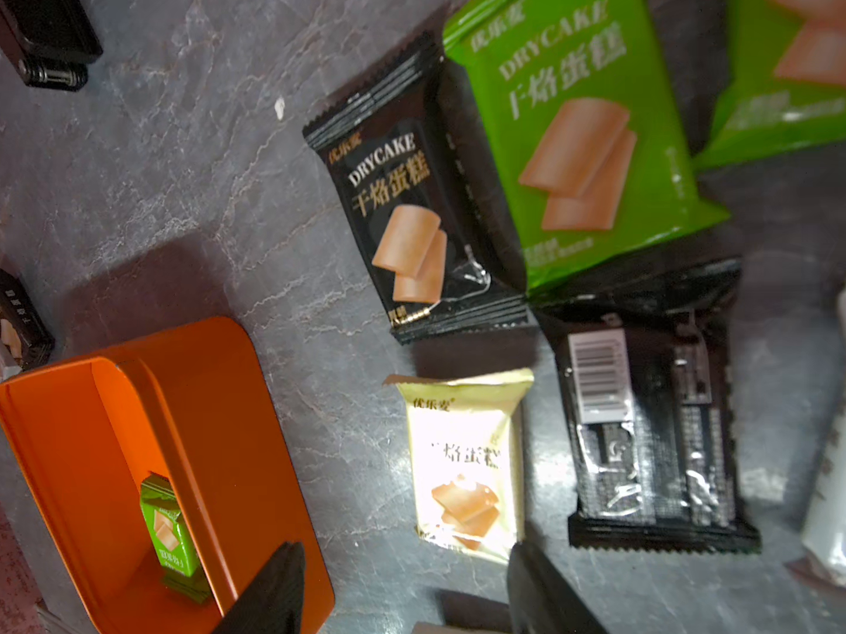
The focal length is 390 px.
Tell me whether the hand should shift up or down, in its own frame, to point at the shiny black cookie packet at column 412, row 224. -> Up
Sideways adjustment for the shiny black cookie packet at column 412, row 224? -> Right 3 mm
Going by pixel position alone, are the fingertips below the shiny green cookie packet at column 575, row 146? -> Yes
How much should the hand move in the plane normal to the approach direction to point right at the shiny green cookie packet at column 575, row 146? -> Right 46 mm, up 85 mm
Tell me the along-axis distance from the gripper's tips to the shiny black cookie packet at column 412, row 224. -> 72 mm
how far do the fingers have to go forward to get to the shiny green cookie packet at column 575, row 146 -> 54 mm
